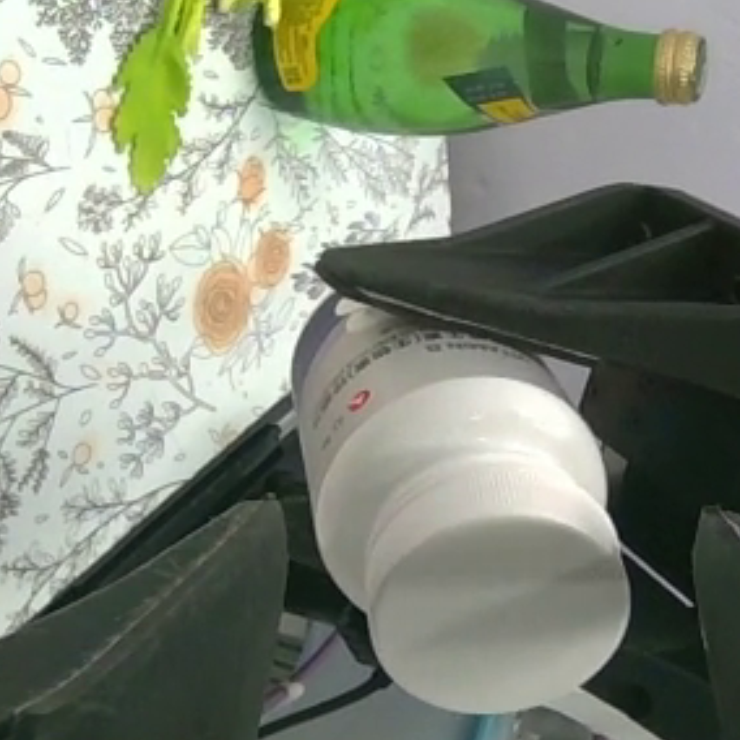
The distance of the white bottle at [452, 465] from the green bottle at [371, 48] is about 301 mm.
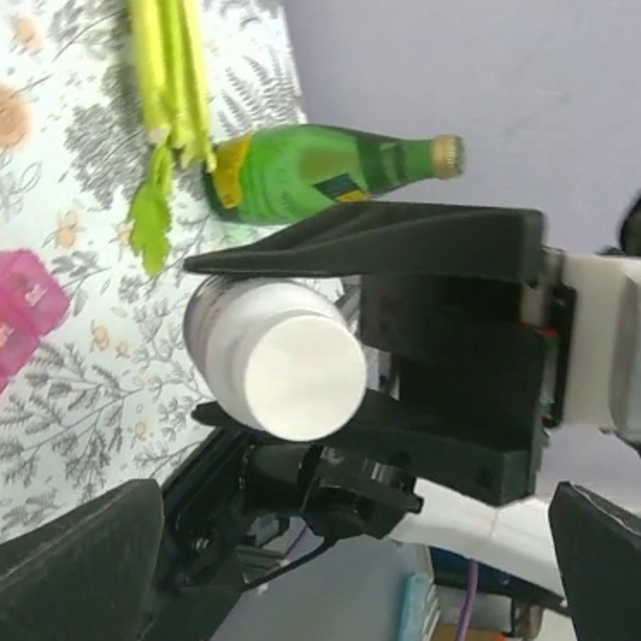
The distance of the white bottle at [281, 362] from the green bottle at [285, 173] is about 308 mm.
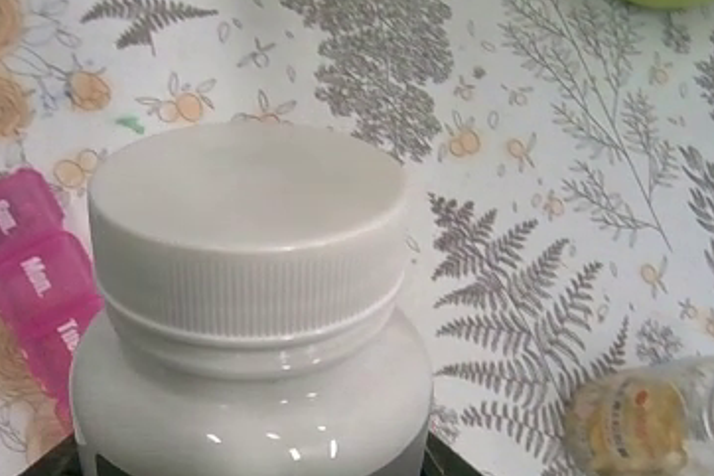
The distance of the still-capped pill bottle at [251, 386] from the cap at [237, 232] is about 19 mm.
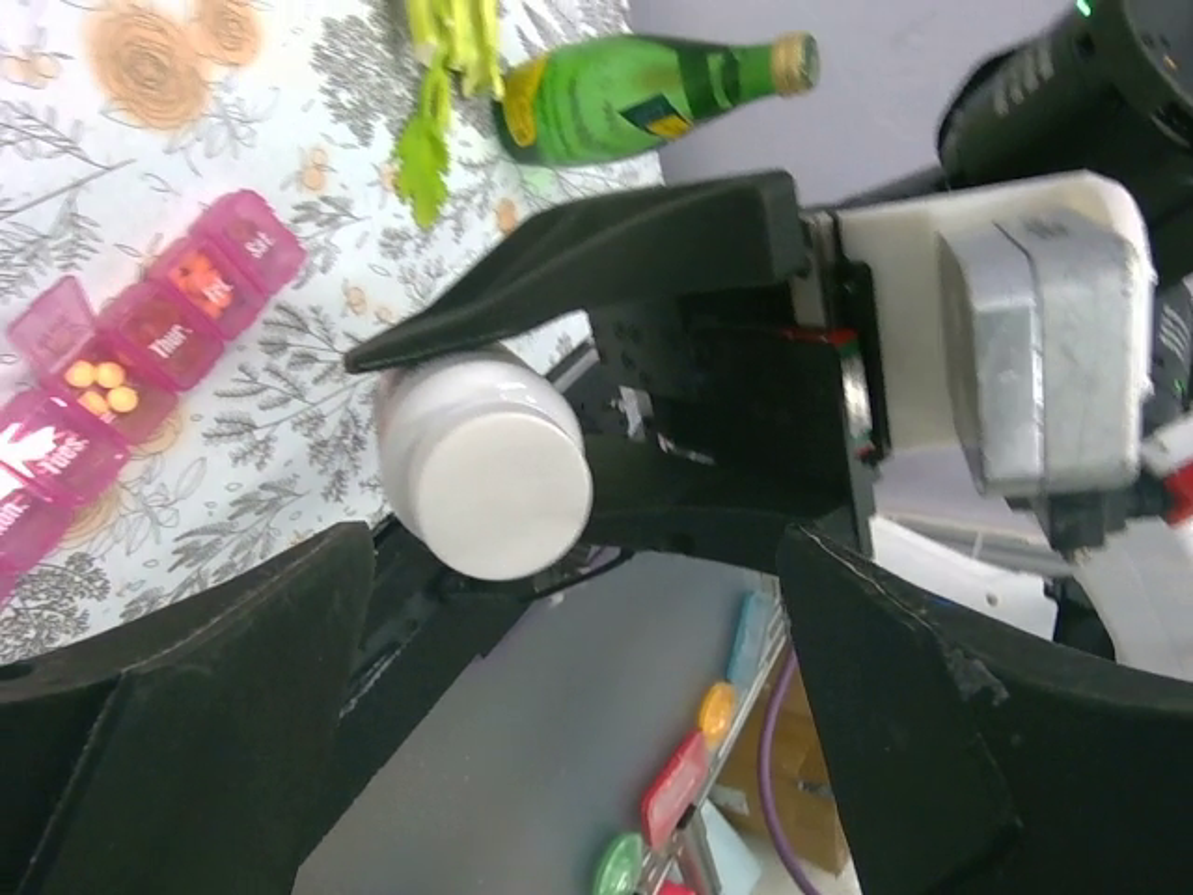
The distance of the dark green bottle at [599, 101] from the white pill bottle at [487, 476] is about 314 mm.
